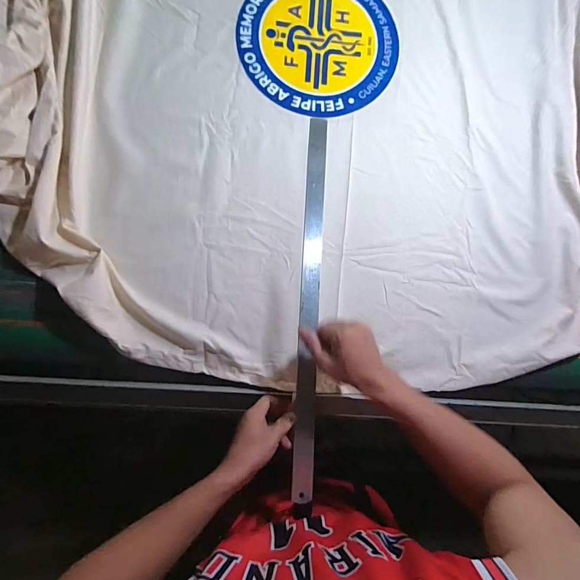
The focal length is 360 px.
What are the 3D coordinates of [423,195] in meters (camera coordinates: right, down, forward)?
(0.236, -0.166, 0.635)

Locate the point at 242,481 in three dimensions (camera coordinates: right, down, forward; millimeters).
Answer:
(-62, 253, 461)

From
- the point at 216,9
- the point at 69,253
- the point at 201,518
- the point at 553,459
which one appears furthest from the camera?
the point at 553,459

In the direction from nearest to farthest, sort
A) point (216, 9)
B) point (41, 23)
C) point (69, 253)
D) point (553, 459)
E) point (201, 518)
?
point (201, 518)
point (69, 253)
point (41, 23)
point (216, 9)
point (553, 459)

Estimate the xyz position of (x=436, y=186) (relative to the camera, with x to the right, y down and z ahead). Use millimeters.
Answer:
(262, -183, 640)

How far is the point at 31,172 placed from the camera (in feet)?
1.982

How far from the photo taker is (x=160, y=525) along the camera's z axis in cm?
40.4

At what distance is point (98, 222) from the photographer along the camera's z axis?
2.021 feet

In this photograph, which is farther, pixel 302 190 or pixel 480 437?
pixel 302 190

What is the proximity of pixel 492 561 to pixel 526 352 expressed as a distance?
1.350ft

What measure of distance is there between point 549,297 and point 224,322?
0.562 m

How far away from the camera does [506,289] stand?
2.000ft

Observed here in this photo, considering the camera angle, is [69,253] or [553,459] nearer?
[69,253]

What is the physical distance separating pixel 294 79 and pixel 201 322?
1.529 ft

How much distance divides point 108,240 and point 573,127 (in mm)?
850

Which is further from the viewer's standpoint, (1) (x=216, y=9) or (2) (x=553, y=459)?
(2) (x=553, y=459)

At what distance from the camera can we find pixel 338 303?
602 millimetres

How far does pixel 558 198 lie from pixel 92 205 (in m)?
0.800

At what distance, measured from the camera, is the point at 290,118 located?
66.0 centimetres

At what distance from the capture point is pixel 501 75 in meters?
0.676

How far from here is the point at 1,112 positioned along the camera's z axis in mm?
581

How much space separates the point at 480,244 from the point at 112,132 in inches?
25.93

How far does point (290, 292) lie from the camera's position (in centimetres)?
59.7
